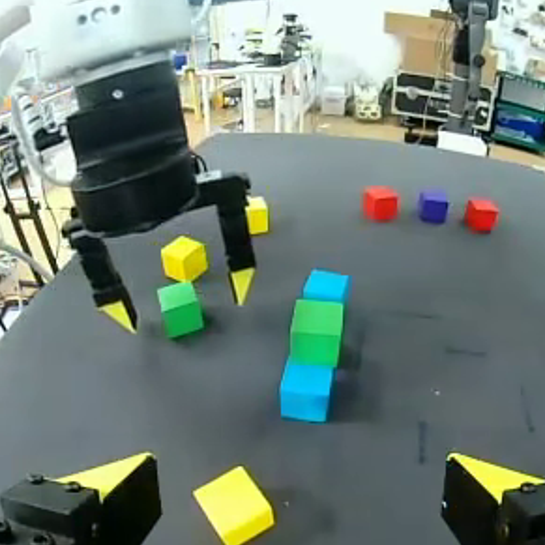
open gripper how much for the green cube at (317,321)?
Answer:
Close to 3.0cm.
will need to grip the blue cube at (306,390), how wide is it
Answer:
Roughly 2.8cm.
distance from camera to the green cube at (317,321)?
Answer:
About 23.8cm from the camera.
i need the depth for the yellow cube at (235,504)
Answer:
About 18.1cm.
